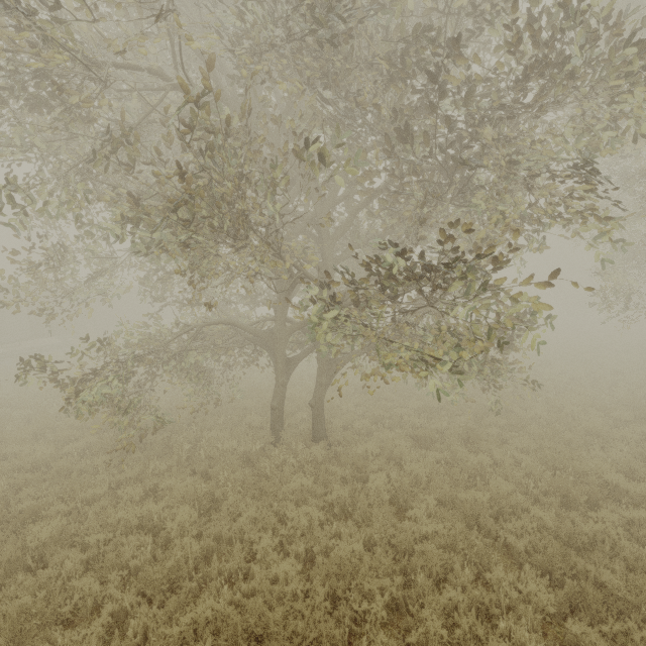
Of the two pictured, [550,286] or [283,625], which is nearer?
[550,286]

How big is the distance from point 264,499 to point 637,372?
1982 centimetres

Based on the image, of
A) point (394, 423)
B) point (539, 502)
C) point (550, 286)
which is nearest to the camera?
point (550, 286)

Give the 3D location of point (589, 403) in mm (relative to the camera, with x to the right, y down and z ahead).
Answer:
(10171, 3057, 12305)

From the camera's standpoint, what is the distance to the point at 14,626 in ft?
14.6

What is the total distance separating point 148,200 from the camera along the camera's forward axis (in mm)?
7914

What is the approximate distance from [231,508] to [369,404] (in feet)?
21.2

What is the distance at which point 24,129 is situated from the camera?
6.34 m

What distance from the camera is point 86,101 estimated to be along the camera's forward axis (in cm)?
464

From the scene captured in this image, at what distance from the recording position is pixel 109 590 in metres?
5.18

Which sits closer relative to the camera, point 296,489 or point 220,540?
point 220,540

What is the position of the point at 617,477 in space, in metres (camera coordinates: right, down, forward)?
(6.93, 3.65, 7.61)

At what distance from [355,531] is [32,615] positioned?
16.9 ft

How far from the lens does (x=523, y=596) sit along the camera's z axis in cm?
503

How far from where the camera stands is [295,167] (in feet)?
29.1

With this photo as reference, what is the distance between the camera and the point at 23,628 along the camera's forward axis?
4.41m

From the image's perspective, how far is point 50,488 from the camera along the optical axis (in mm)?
7852

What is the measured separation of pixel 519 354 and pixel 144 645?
2198cm

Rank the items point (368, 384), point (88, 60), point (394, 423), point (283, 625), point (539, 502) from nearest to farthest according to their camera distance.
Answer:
point (283, 625) → point (88, 60) → point (539, 502) → point (394, 423) → point (368, 384)

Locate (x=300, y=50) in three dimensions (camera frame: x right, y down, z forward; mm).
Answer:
(-384, -4599, 5461)

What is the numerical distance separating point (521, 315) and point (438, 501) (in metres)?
5.48

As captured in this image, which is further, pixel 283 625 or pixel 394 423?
pixel 394 423

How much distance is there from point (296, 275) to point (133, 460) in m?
6.76
